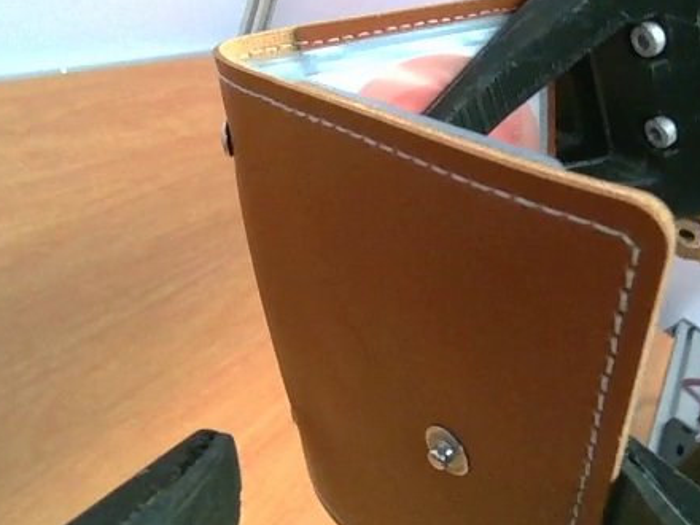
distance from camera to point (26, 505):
34.9 centimeters
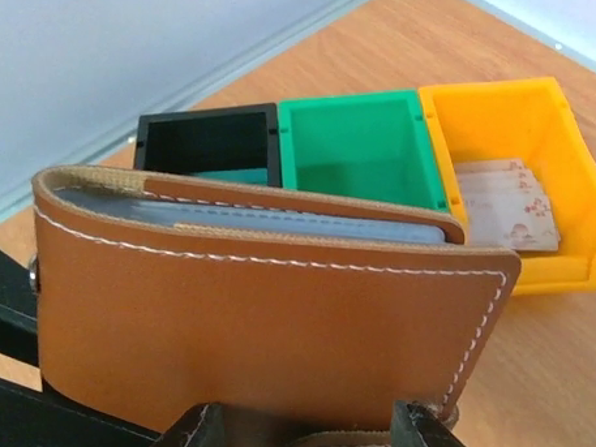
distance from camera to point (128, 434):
9.1 centimeters
